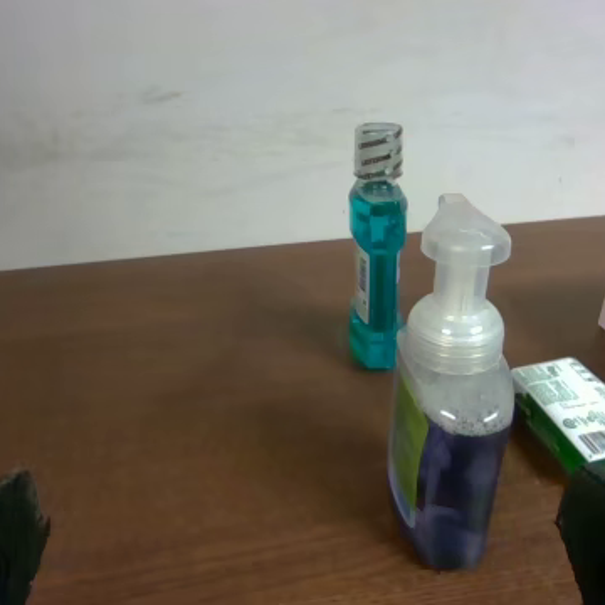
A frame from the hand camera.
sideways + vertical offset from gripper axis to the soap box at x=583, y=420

Right 16.5 centimeters; down 13.2 centimeters

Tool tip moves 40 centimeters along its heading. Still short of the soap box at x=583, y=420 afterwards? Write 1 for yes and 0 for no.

0

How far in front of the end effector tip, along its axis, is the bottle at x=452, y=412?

11.5 centimeters

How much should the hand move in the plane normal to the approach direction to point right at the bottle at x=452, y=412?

Right 6.2 centimeters; down 7.0 centimeters

